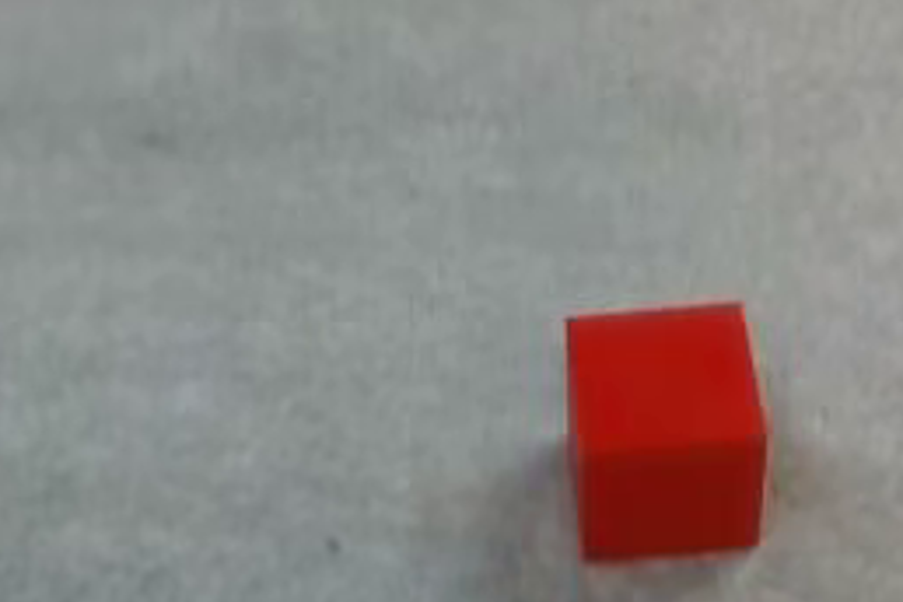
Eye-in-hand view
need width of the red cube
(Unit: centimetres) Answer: About 3.9 cm.
